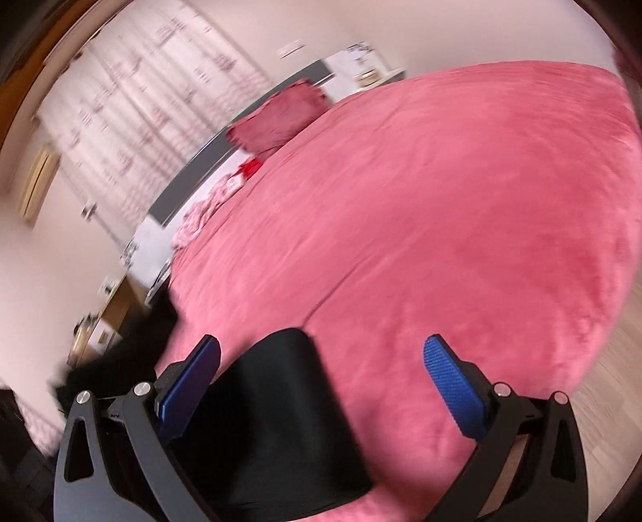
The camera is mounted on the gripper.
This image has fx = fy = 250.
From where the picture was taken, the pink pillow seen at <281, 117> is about 1.44 metres away.
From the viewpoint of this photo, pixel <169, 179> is 1.51 metres away.
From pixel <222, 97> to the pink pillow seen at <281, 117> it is 0.50 metres.
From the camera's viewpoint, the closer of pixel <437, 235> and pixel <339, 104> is pixel <437, 235>.
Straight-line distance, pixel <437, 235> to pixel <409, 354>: 0.13 metres.
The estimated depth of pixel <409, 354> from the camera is 0.19 metres.
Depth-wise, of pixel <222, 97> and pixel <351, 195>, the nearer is pixel <351, 195>.
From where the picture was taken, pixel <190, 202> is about 1.61 metres away.
